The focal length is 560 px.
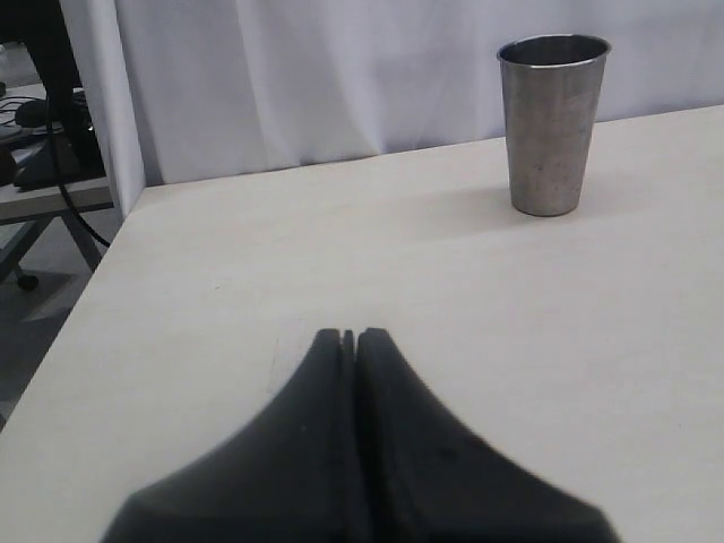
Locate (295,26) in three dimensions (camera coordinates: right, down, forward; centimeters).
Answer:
(-6.8, -23.3, 59.3)

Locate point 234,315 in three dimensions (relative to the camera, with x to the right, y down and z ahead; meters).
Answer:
(-0.101, 0.056, 0.450)

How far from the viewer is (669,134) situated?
62.3 centimetres

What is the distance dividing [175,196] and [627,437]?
528 millimetres

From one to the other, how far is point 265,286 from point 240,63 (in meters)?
0.272

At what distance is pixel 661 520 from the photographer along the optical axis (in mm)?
269

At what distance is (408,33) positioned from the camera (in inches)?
24.15

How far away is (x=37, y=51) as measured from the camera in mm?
705

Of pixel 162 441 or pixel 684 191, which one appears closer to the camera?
pixel 162 441

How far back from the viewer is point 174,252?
546 millimetres

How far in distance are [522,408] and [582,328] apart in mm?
86

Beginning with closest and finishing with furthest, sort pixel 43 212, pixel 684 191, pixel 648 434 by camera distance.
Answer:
pixel 648 434 < pixel 684 191 < pixel 43 212

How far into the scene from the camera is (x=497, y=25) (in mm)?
617

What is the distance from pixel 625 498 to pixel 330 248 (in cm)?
31.1

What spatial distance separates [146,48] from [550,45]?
0.407 metres

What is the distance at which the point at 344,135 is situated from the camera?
669 millimetres

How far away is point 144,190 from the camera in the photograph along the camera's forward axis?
2.249 feet

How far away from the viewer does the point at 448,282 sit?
0.449m

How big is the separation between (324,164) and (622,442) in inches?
18.39

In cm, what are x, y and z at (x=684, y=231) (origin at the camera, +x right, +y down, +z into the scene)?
(27.0, -1.2, 46.6)

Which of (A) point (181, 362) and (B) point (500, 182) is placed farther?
(B) point (500, 182)

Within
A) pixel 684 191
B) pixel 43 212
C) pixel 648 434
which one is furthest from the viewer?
pixel 43 212

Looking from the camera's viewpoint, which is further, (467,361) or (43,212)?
(43,212)
